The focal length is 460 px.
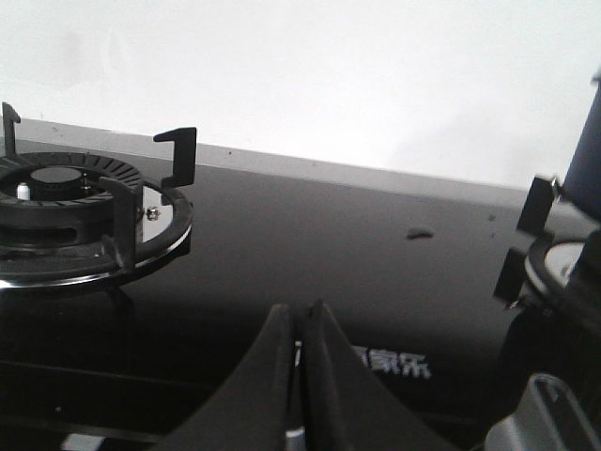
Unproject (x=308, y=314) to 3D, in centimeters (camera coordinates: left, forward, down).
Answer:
(-0.4, 27.5, 6.4)

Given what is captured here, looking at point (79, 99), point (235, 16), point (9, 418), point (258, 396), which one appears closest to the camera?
point (258, 396)

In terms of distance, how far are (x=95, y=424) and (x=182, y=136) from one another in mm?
233

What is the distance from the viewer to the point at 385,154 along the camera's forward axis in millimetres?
568

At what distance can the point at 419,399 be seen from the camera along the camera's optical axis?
22.0cm

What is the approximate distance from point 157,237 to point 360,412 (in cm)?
26.1

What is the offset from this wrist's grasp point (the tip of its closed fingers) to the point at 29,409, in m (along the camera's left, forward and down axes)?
(0.109, 0.072, 0.048)

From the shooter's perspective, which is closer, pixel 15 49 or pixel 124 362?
pixel 124 362

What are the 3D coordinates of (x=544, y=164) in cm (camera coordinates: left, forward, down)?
(-29.8, 57.2, -5.1)

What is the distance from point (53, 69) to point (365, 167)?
378 mm

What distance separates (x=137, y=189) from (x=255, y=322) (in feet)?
0.408

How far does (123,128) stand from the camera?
21.88 inches

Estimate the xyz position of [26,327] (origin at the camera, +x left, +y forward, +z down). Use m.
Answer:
(0.135, 0.231, 0.060)

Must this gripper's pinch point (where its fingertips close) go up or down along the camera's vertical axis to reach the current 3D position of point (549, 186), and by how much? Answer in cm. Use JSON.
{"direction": "up", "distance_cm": 4.9}

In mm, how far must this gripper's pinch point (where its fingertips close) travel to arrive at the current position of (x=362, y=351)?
143

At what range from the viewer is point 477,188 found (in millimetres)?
557

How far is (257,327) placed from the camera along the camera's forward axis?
25.4cm

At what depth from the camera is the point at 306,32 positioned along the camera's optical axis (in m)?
0.514

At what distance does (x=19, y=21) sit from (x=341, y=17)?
0.352 meters

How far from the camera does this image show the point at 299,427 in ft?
0.576

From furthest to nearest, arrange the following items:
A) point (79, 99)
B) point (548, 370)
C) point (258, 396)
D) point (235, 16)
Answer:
point (79, 99)
point (235, 16)
point (548, 370)
point (258, 396)

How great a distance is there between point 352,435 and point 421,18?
0.522 metres

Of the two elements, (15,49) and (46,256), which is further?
(15,49)

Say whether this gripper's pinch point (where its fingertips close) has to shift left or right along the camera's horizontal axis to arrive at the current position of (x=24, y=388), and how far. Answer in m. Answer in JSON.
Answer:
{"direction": "left", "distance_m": 0.116}

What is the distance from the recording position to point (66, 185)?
30.6cm

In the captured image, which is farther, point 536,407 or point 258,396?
point 536,407

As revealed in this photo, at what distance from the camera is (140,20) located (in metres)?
0.509
